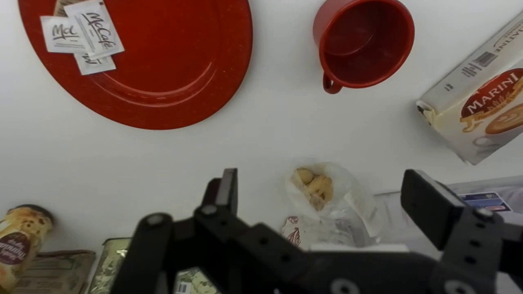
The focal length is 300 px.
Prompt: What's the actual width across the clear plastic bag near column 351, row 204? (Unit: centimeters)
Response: 9.1

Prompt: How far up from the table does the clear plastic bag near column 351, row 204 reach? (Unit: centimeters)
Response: 7.8

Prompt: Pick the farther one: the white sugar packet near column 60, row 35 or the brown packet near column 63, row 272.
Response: brown packet

